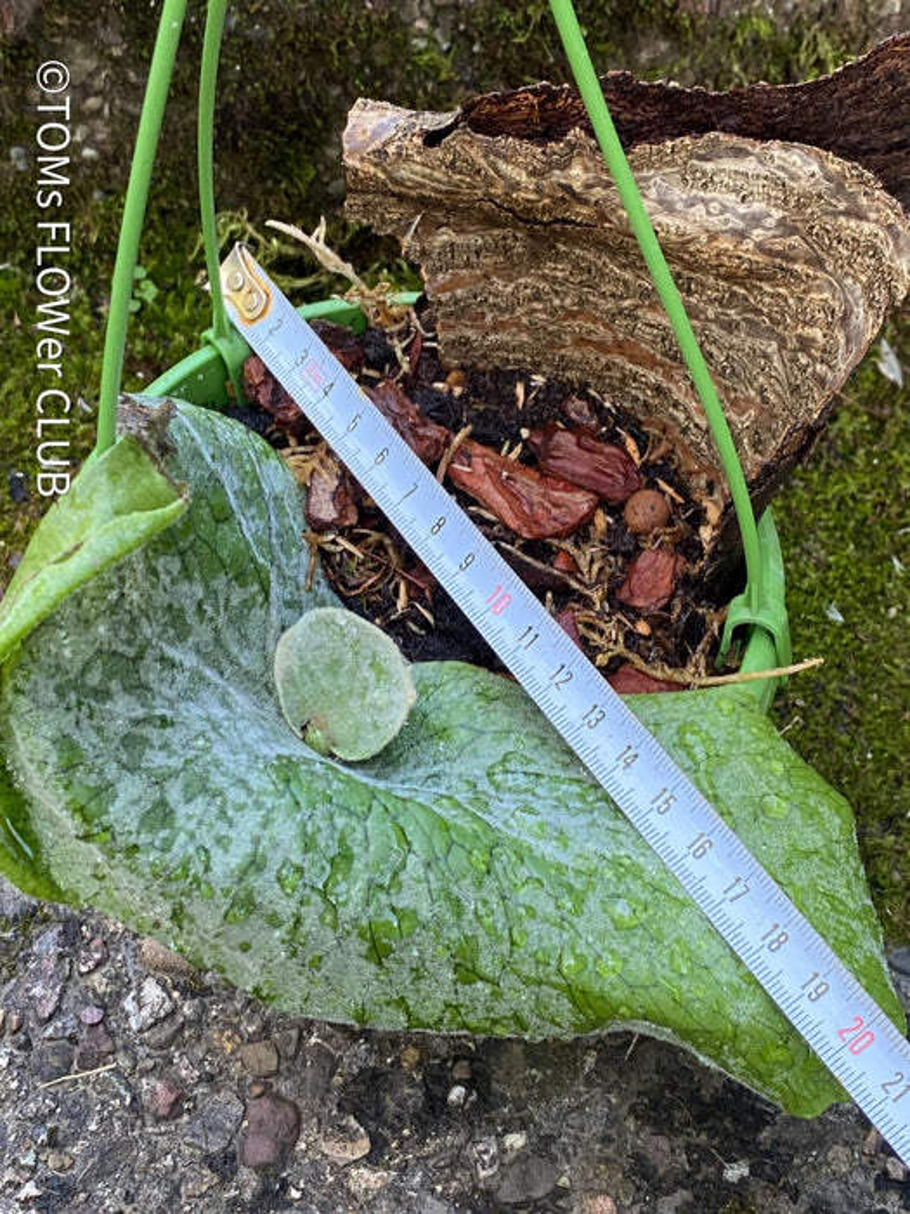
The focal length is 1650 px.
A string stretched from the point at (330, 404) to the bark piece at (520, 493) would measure 52 millimeters.
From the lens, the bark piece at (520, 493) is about 394 millimeters away.
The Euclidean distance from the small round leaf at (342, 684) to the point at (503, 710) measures 35 millimeters.
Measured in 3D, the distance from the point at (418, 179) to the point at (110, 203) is 149 millimeters.
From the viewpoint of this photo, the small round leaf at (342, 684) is 346 millimeters away.
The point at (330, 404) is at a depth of 376 millimeters.
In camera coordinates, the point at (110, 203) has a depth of 473 millimeters.
